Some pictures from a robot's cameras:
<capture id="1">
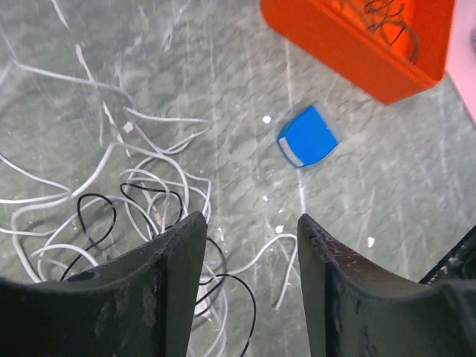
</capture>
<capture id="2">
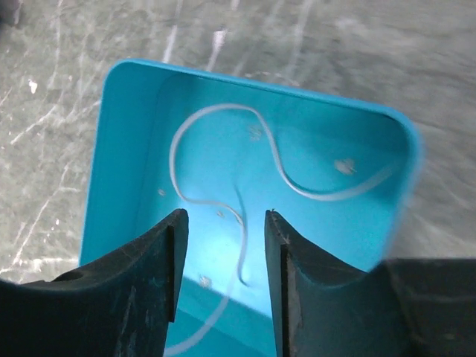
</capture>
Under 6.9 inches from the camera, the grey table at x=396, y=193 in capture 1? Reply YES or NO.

NO.

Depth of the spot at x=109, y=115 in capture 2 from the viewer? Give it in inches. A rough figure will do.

8

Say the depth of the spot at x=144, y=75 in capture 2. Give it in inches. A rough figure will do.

9

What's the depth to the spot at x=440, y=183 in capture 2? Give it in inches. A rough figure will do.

7

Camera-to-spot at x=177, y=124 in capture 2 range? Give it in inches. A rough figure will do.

10

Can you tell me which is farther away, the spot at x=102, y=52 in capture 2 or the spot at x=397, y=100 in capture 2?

spot at x=102, y=52 in capture 2

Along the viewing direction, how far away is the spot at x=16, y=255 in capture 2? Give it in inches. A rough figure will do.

14

